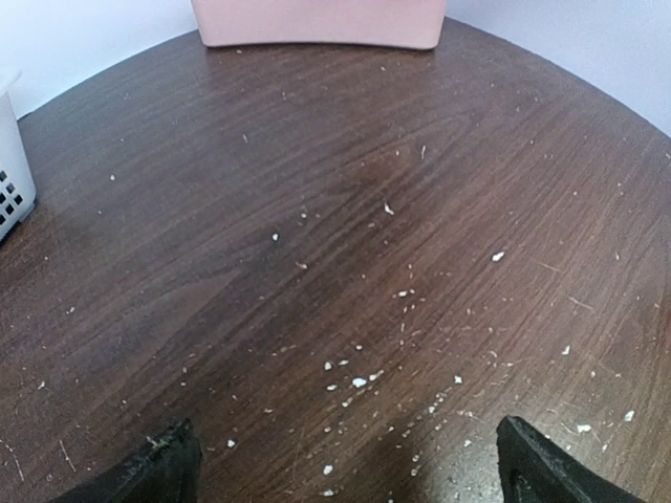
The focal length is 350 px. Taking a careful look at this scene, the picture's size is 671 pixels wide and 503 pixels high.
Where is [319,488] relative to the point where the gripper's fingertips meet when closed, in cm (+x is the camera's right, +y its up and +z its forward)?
(-1.1, -3.8, 2.7)

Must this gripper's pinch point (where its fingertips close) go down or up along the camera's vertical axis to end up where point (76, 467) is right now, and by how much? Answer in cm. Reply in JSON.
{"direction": "down", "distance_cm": 4.6}

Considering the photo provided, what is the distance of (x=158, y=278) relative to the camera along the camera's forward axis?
175 mm

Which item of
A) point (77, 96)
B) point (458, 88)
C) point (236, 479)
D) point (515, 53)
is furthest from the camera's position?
point (515, 53)

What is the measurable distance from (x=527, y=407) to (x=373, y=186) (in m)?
0.153

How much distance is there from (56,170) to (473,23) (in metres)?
0.578

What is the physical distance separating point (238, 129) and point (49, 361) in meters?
0.208

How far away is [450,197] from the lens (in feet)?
0.693

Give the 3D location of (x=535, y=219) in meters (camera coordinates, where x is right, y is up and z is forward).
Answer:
(0.122, 0.027, 0.203)

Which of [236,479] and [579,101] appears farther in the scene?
[579,101]

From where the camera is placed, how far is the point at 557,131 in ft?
0.875

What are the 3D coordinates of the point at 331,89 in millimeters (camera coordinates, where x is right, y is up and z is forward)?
(-12, 153, 287)

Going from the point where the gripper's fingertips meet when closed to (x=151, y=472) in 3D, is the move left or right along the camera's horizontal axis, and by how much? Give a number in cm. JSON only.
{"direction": "left", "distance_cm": 4.8}

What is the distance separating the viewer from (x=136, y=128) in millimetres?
262

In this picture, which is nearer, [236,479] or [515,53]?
[236,479]

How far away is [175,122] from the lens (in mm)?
264

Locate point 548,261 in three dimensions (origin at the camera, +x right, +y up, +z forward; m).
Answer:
(0.120, 0.000, 0.185)

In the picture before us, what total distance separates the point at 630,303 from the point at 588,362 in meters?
0.059

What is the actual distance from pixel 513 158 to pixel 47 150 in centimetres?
43.0

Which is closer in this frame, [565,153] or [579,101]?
[565,153]

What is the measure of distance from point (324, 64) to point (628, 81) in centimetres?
39.1

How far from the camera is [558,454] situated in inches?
2.58

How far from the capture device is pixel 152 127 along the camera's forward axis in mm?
261

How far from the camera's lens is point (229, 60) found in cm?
33.6

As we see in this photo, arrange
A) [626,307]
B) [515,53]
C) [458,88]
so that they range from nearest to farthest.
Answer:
1. [626,307]
2. [458,88]
3. [515,53]

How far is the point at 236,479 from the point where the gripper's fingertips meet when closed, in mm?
65

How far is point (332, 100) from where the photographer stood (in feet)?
0.905
